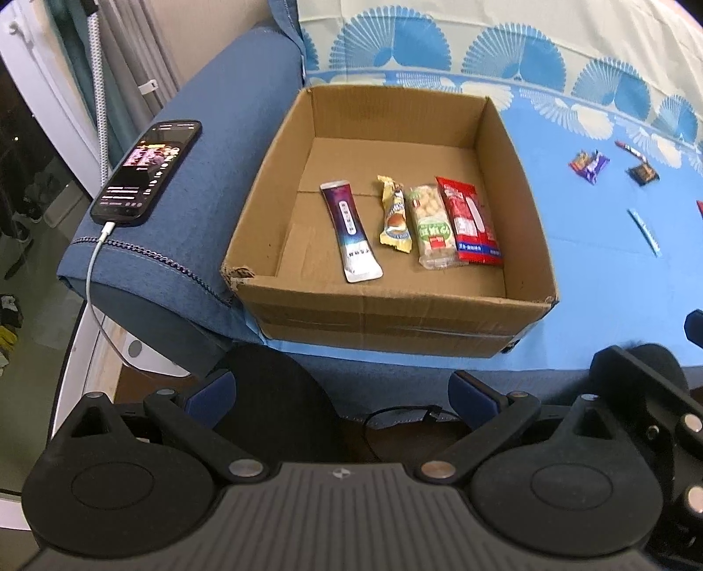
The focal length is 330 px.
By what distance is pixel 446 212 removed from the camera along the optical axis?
0.379 meters

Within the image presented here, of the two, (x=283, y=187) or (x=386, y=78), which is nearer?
(x=283, y=187)

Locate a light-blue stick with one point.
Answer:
[645,230]

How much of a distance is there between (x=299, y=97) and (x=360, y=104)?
0.317 feet

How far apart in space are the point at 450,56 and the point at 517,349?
2.123 feet

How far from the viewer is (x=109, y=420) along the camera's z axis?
0.066 meters

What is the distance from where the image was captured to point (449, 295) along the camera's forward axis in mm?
238

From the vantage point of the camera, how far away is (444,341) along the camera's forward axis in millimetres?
313

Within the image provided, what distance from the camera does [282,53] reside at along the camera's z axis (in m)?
0.517

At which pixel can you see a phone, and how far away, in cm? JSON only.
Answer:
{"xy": [147, 171], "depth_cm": 28.6}

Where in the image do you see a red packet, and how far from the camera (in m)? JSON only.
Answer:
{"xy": [469, 219], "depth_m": 0.367}

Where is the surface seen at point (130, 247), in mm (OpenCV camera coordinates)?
(-199, -44, 255)

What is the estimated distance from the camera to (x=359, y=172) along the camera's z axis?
45.8cm

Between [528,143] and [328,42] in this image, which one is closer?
[528,143]

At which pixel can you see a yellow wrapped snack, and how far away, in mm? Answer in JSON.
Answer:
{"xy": [394, 215], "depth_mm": 381}

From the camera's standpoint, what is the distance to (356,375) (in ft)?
1.211

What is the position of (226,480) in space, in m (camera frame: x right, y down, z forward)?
(-0.023, 0.037, 0.054)

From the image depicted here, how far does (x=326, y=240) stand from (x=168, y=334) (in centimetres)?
22.1

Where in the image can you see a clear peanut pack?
[433,226]

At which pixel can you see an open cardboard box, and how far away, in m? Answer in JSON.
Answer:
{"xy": [518, 184], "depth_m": 0.312}

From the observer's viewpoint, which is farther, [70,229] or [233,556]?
[70,229]

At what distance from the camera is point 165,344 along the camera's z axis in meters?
0.362

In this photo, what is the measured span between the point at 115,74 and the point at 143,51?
169 millimetres
